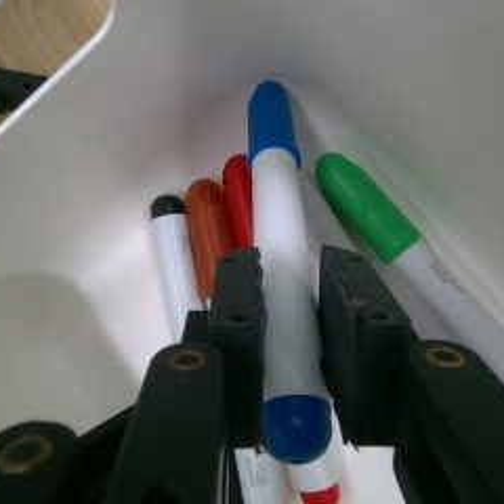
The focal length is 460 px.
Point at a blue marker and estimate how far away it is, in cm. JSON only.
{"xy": [297, 402], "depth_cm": 8.4}
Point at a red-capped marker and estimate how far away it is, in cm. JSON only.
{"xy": [236, 173], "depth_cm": 17.7}
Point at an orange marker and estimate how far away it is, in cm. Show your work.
Location: (204, 202)
Endpoints: (191, 243), (232, 236)
Span in pixels = √((232 − 191)² + (243 − 236)²) = 42 px
Real span ≈ 1.6 cm
Distance from the camera = focal length × real span / span in pixels = 460 × 1.6 / 42 = 17.5 cm
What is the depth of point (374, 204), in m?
0.17
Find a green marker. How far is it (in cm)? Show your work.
Location: (360, 202)
Endpoints: (436, 314), (465, 286)
Span in pixels = √((465 − 436)² + (314 − 286)²) = 40 px
Real span ≈ 1.4 cm
Distance from the camera = focal length × real span / span in pixels = 460 × 1.4 / 40 = 16.1 cm
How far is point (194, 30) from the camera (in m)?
0.13
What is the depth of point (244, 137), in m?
0.18
